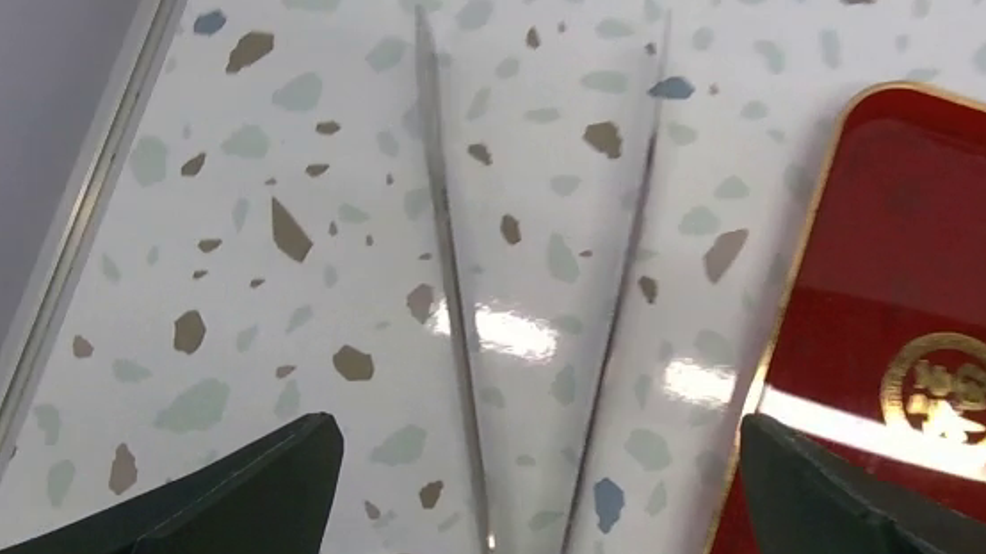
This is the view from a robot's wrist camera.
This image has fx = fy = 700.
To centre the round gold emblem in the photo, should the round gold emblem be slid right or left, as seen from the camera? left
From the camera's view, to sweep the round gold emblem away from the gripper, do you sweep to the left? no
